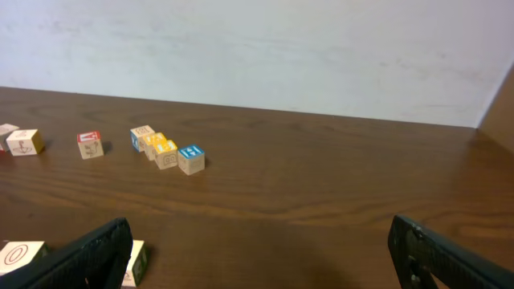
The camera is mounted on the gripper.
Would a ruler show the bug-marked block at (191, 155) as wider than 9 cm? (Y/N) N
How far would I have to move to get from the bug-marked block at (191, 155) to the plain-topped block at (26, 144) in a straight line? 24.6 cm
